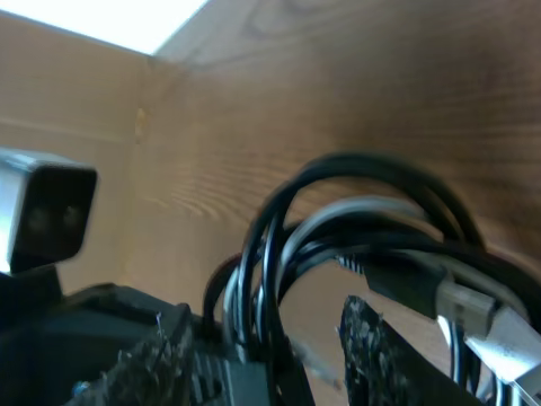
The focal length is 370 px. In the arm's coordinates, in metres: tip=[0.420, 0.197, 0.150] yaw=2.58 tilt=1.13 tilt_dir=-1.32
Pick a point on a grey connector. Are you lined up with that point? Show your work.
Grey connector: pixel (513, 350)
Going straight down, the gripper lands at: (437, 323)
Offset right in the picture ≈ 0.020 m
Offset up in the picture ≈ -0.007 m
Picture right, in the arm's axes = (cos(yaw), sin(yaw)) = (cos(2.58), sin(2.58)) = (-0.846, 0.533)
Picture up, in the arm's axes = (-sin(yaw), cos(yaw)) = (-0.533, -0.846)
Move = offset right · picture right + offset up · picture up = 0.020 · (-0.846, 0.533) + (-0.007) · (-0.533, -0.846) = (-0.013, 0.017) m
Goal = tip + move = (0.420, 0.197) + (-0.013, 0.017) = (0.407, 0.214) m
Distance to move = √((-0.013)² + 0.017²) = 0.021 m
Lined up (within 0.02 m)? 0.021 ≥ 0.02, so no
